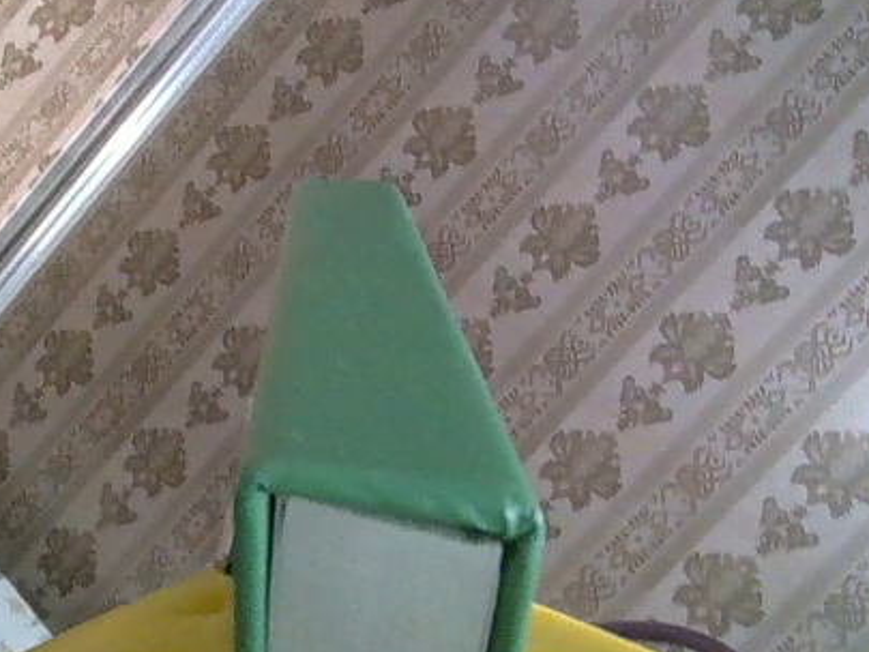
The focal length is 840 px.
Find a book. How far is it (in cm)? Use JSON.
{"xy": [387, 520], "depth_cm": 5.2}
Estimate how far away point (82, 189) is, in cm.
84.0
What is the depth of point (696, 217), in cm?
69.9
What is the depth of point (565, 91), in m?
0.739
